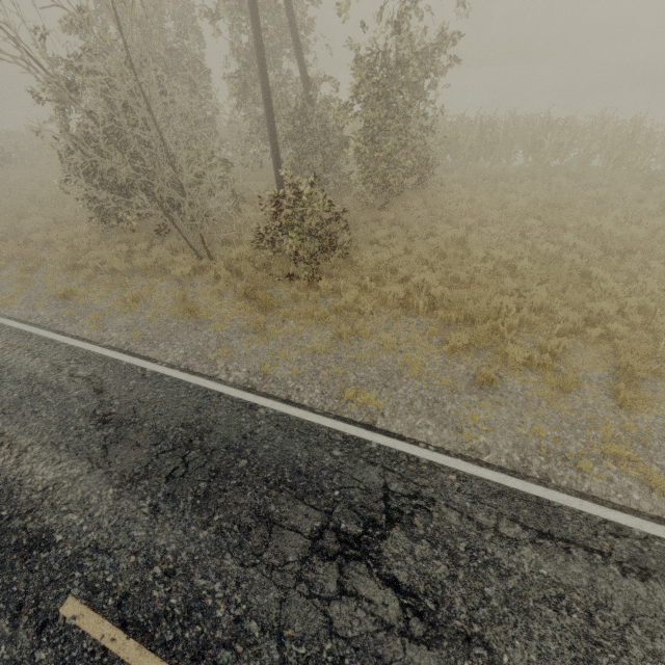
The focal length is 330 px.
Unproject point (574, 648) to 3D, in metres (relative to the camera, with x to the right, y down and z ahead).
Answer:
(2.64, 3.46, 3.64)

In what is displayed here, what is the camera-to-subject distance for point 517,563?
424 centimetres

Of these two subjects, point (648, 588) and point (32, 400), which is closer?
point (648, 588)

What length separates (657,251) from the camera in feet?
29.1

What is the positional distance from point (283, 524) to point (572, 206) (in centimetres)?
1237

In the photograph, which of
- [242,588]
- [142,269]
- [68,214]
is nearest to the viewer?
[242,588]

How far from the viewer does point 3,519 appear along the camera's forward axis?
517cm

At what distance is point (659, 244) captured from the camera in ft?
30.2

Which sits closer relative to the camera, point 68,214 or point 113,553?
point 113,553

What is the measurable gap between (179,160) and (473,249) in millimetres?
8280

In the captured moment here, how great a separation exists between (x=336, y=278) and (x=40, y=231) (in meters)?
12.4

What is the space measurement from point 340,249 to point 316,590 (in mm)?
7624

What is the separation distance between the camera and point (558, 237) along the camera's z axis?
10109 mm

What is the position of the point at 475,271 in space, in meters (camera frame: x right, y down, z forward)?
(4.05, -1.72, 9.42)

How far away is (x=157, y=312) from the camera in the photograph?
9086 millimetres

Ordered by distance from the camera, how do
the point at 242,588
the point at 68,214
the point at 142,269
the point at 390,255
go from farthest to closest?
the point at 68,214, the point at 142,269, the point at 390,255, the point at 242,588

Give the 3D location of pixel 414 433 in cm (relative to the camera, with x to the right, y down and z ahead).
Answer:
(143, 178, 583)

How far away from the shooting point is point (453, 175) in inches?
540

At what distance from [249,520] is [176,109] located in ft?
33.8

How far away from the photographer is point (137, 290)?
32.7 ft

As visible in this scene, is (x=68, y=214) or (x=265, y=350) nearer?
(x=265, y=350)

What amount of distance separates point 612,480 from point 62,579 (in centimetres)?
799
